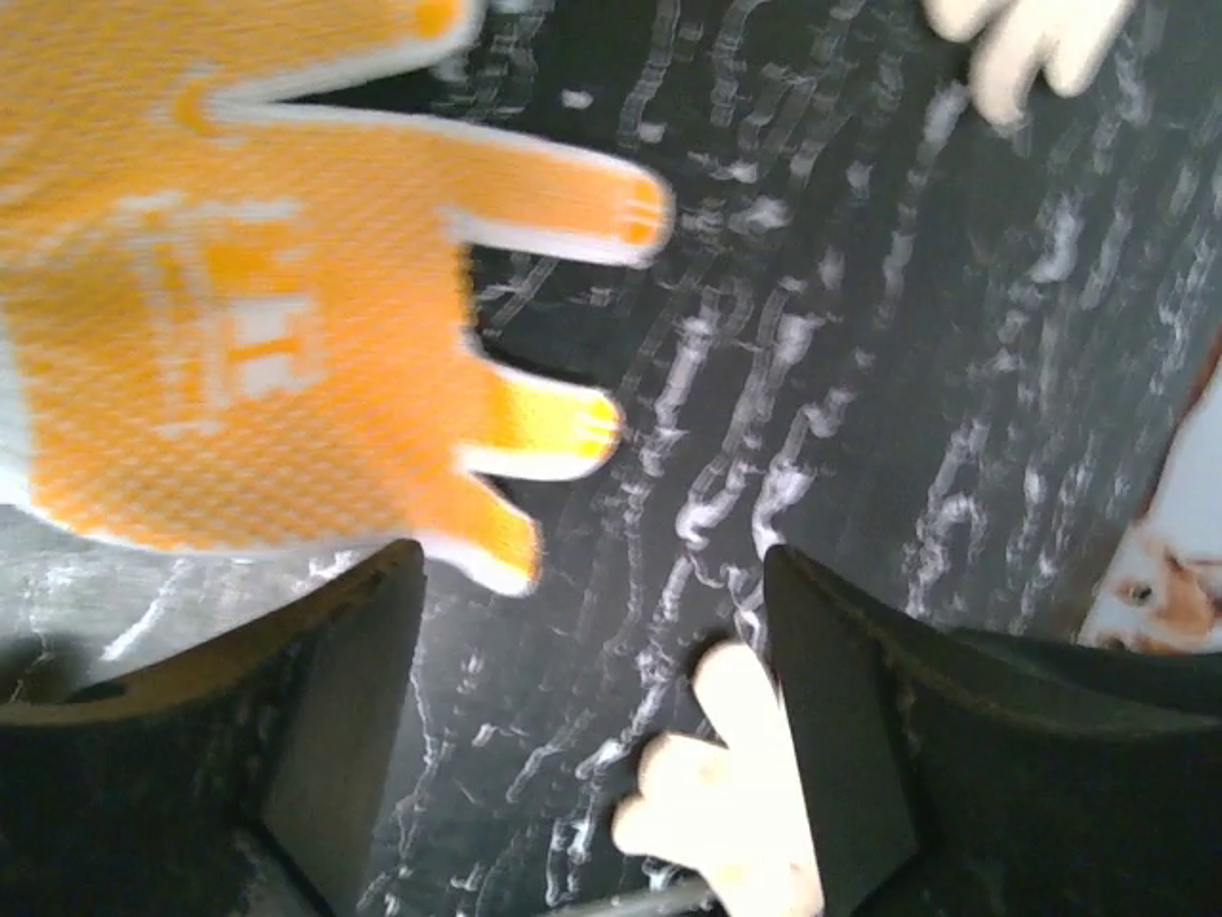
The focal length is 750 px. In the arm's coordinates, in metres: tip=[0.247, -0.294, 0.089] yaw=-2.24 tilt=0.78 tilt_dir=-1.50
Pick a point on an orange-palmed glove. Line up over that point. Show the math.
Orange-palmed glove: at (249, 325)
Where the gripper would land: (453, 462)
Offset right in the picture ≈ -0.043 m
Offset up in the picture ≈ 0.041 m
Picture right, in the arm's axes = (cos(yaw), sin(yaw)) = (cos(-2.24), sin(-2.24)) = (-0.620, -0.784)
Picture up, in the arm's axes = (-sin(yaw), cos(yaw)) = (0.784, -0.620)
Move = offset right × picture right + offset up × picture up = -0.043 × (-0.620, -0.784) + 0.041 × (0.784, -0.620) = (0.059, 0.008) m
Goal = tip + move = (0.247, -0.294) + (0.059, 0.008) = (0.306, -0.286) m
Length of the move = √(0.059² + 0.008²) = 0.060 m
Lined up already (within 0.02 m)? 0.060 ≥ 0.02, so no
